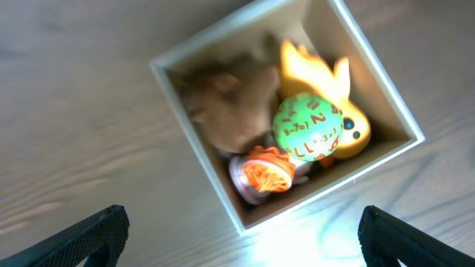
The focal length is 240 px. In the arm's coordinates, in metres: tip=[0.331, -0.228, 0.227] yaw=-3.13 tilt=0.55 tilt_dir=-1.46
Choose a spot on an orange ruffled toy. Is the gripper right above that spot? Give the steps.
Orange ruffled toy: at (266, 172)
Spot straight below the gripper: (247, 180)
Error right in the picture ≈ 0.018 m
Error up in the picture ≈ 0.009 m
Picture right, in the arm's axes = (cos(yaw), sin(yaw)) = (cos(-3.13), sin(-3.13)) = (-1.000, -0.012)
Picture up, in the arm's axes = (-sin(yaw), cos(yaw)) = (0.012, -1.000)
Move = error right × picture right + error up × picture up = 0.018 × (-1.000, -0.012) + 0.009 × (0.012, -1.000) = (-0.018, -0.009) m
New position = tip + move = (0.331, -0.228) + (-0.018, -0.009) = (0.313, -0.237) m
Length of the move = √((-0.018)² + (-0.009)²) = 0.02012 m
Lined up (within 0.02 m)? 0.02012 ≥ 0.02, so no
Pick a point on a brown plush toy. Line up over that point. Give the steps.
Brown plush toy: at (231, 104)
Spot straight below the gripper: (247, 180)
Error right in the picture ≈ -0.018 m
Error up in the picture ≈ 0.077 m
Picture right, in the arm's axes = (cos(yaw), sin(yaw)) = (cos(-3.13), sin(-3.13)) = (-1.000, -0.012)
Picture up, in the arm's axes = (-sin(yaw), cos(yaw)) = (0.012, -1.000)
Move = error right × picture right + error up × picture up = -0.018 × (-1.000, -0.012) + 0.077 × (0.012, -1.000) = (0.019, -0.077) m
New position = tip + move = (0.331, -0.228) + (0.019, -0.077) = (0.350, -0.305) m
Length of the move = √(0.019² + (-0.077)²) = 0.079 m
Already lined up (within 0.02 m)? 0.079 ≥ 0.02, so no
